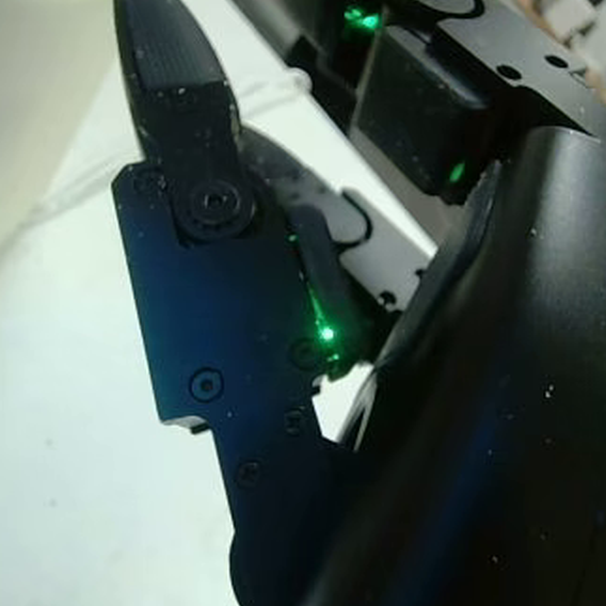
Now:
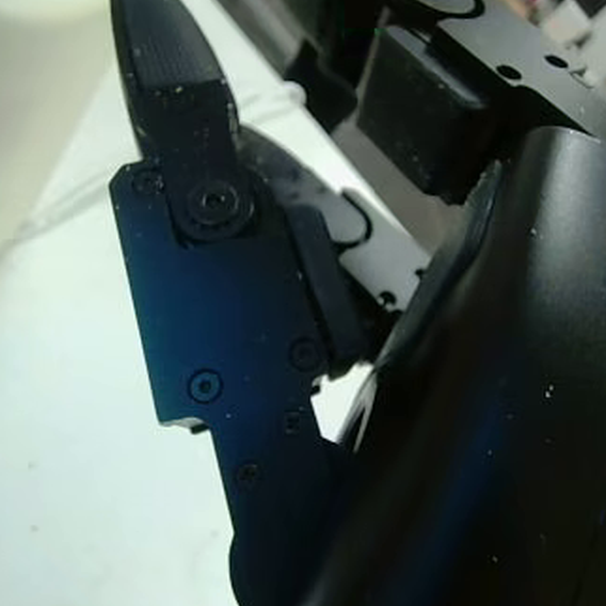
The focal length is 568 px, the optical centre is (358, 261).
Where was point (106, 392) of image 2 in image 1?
[119, 373]
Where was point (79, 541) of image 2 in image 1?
[97, 516]
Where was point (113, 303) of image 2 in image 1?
[125, 287]
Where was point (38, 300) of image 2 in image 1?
[51, 282]
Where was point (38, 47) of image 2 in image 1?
[55, 24]
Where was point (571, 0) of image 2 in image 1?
out of view
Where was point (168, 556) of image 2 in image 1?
[183, 532]
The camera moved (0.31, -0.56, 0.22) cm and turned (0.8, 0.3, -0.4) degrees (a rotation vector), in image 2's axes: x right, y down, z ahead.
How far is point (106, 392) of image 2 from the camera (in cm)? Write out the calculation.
Same point in image 1: (119, 373)
Lens distortion: small
Corrected for the turn = (119, 373) rotated by (-0.8, -0.3, 0.4) degrees = (114, 380)
Parallax in y = 380 - 392 = -12 px
Pixels from centre = 380 - 261 = 119 px
Depth = (focal length * move down - pixels from centre * move ahead) / parallax = (568 * (-0.56) - 119 * 0.22) / (-12) = (-318.08 - 26.18) / (-12) = -344.26 / (-12) = 28.7 cm
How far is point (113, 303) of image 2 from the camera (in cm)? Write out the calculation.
Same point in image 1: (125, 287)
Lens distortion: small
Corrected for the turn = (125, 287) rotated by (-0.8, -0.3, 0.4) degrees = (121, 293)
Parallax in y = 293 - 303 = -10 px
Pixels from centre = 293 - 261 = 32 px
Depth = (focal length * move down - pixels from centre * move ahead) / parallax = (568 * (-0.56) - 32 * 0.22) / (-10) = (-318.08 - 7.04) / (-10) = -325.12 / (-10) = 32.5 cm
